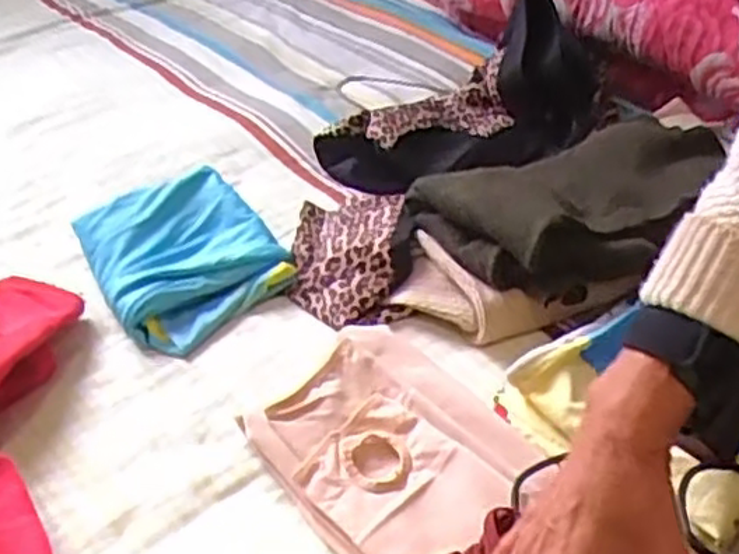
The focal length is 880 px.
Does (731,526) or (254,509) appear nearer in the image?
(731,526)

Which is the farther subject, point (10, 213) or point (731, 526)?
point (10, 213)

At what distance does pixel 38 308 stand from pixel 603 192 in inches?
19.17

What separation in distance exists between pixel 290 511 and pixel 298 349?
0.472 feet

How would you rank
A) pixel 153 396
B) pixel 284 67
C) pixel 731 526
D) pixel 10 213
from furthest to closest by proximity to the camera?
pixel 284 67
pixel 10 213
pixel 153 396
pixel 731 526

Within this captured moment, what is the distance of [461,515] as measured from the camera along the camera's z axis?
1.812ft

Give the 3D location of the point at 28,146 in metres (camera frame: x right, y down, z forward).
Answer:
(-0.380, -0.146, 1.005)

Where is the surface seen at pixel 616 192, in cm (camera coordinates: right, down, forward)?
(21.7, -7.4, 76.6)

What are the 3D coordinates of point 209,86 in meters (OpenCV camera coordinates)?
(-0.193, -0.230, 1.073)

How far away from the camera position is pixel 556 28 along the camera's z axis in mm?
924

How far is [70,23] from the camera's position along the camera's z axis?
124.3cm

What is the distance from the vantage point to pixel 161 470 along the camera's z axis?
2.090 ft

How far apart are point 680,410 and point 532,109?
57.1 centimetres

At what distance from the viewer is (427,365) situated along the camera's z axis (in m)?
0.657

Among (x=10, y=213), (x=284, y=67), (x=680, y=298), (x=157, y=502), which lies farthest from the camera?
(x=284, y=67)

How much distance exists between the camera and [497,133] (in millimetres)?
915

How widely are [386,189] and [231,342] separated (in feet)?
0.828

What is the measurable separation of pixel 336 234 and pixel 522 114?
27.0cm

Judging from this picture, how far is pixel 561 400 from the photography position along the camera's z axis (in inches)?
22.80

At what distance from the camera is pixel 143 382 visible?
0.705 m

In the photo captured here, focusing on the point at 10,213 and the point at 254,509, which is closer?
the point at 254,509

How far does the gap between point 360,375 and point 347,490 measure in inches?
3.76

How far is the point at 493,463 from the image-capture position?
572 millimetres
